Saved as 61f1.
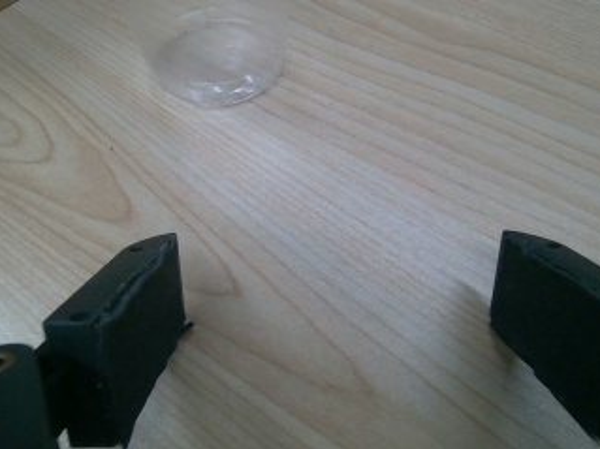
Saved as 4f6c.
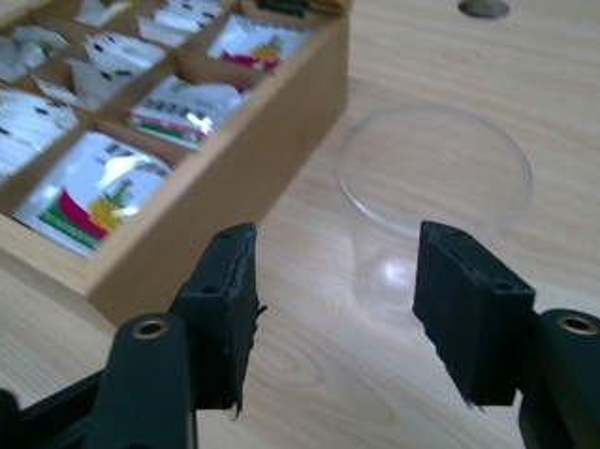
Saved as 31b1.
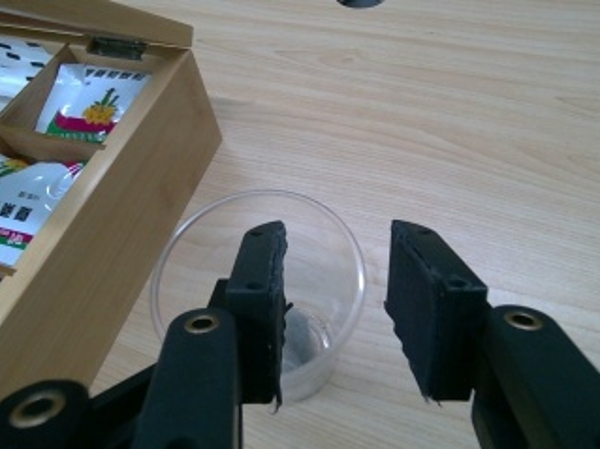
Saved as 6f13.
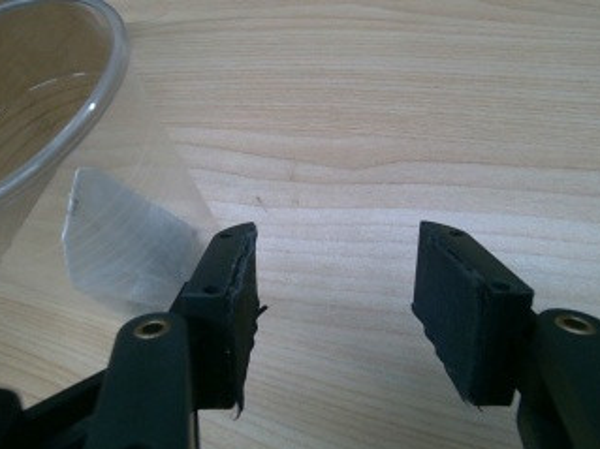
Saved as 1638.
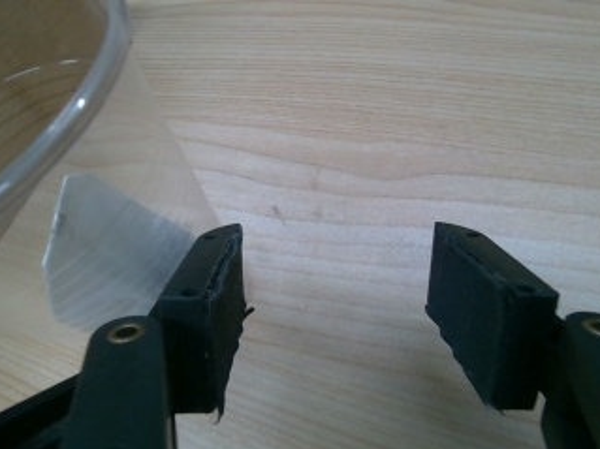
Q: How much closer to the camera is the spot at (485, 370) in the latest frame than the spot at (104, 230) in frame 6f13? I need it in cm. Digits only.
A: 4.8
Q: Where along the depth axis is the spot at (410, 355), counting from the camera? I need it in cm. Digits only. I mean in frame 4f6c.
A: 20.3
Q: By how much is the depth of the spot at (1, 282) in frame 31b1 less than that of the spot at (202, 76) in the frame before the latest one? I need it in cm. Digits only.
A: 4.7
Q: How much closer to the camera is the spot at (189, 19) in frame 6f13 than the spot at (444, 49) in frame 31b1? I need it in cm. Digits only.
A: 7.1
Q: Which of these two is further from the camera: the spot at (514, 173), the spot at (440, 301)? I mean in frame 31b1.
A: spot at (514, 173)
